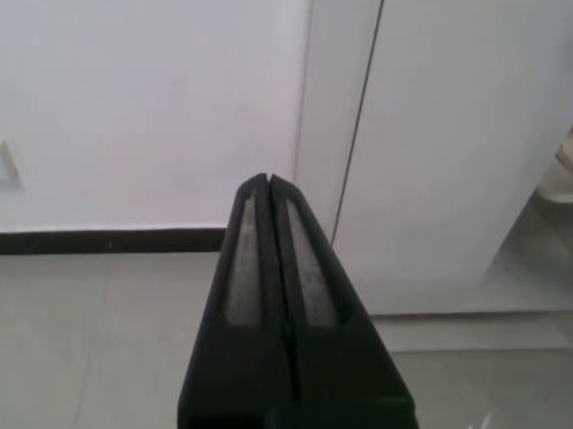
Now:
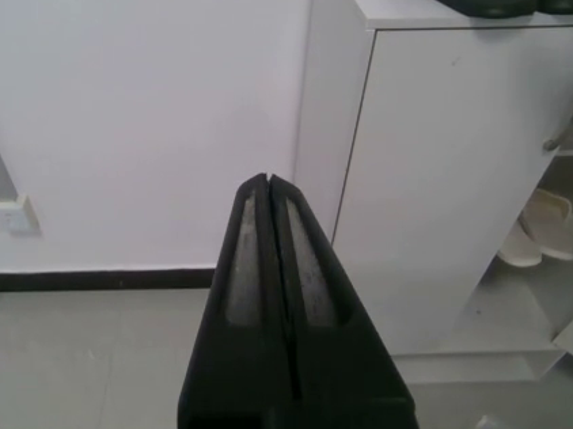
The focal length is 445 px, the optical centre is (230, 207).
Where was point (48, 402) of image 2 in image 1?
[25, 371]
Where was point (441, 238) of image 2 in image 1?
[478, 154]
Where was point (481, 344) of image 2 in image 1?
[511, 303]
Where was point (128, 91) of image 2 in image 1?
[113, 6]
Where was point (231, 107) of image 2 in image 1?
[230, 28]
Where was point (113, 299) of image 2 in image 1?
[101, 263]
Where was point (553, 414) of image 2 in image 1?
out of view
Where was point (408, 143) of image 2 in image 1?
[446, 12]
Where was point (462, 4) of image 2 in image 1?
out of view
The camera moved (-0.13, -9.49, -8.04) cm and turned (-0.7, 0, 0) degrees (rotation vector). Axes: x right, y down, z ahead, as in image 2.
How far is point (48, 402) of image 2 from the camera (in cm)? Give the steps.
Same point in image 1: (25, 371)
Lens distortion: small
With the camera's turn undone = (25, 371) rotated by (0.7, 0, 0) degrees = (26, 365)
Shift in y = 365 - 402 = -37 px
Pixels from centre = 365 - 207 = 158 px
Depth = (focal length * move down - pixels from centre * move ahead) / shift = (445 * (-9.49) - 158 * (-8.04)) / (-37) = (-4223.05 - (-1270.32)) / (-37) = -2952.73 / (-37) = 79.8 cm
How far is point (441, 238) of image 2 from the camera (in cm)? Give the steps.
Same point in image 1: (478, 154)
Lens distortion: small
With the camera's turn undone = (478, 154) rotated by (0.7, 0, 0) degrees = (478, 148)
Shift in y = 148 - 238 = -90 px
Pixels from centre = 148 - 207 = -59 px
Depth = (focal length * move down - pixels from centre * move ahead) / shift = (445 * (-9.49) - (-59) * (-8.04)) / (-90) = (-4223.05 - 474.36) / (-90) = -4697.41 / (-90) = 52.2 cm
